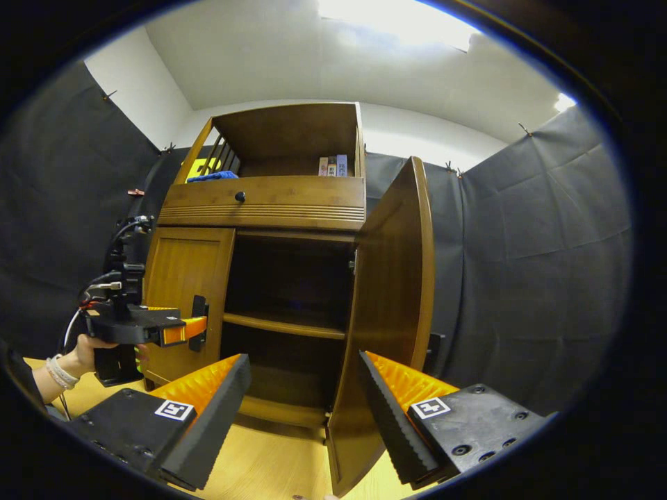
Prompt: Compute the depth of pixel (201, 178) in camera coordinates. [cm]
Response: 58.5 cm

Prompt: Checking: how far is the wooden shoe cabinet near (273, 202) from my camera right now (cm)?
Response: 49.1 cm

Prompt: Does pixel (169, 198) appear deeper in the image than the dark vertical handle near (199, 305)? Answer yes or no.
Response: Yes

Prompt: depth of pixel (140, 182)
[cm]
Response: 93.3 cm

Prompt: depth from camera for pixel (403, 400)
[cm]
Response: 7.6 cm

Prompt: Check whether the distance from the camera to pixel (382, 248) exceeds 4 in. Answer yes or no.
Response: Yes

